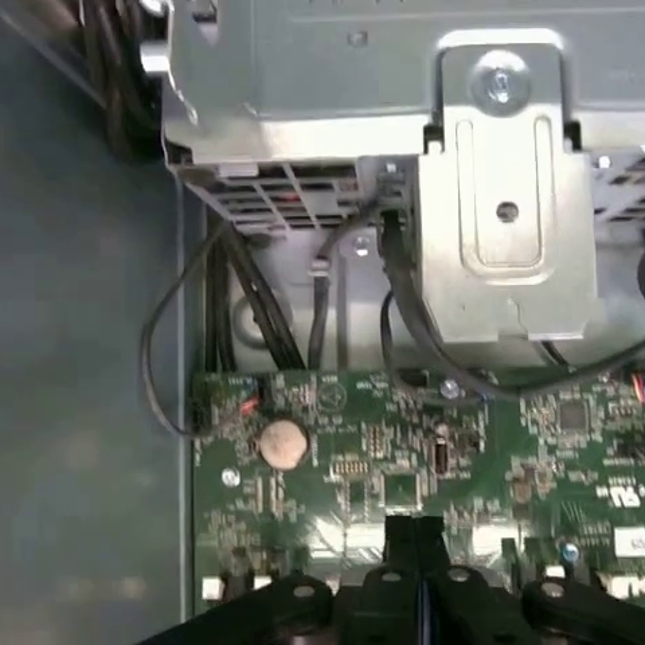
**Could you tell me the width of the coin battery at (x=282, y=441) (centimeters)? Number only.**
2.1

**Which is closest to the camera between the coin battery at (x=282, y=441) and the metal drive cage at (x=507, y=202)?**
metal drive cage

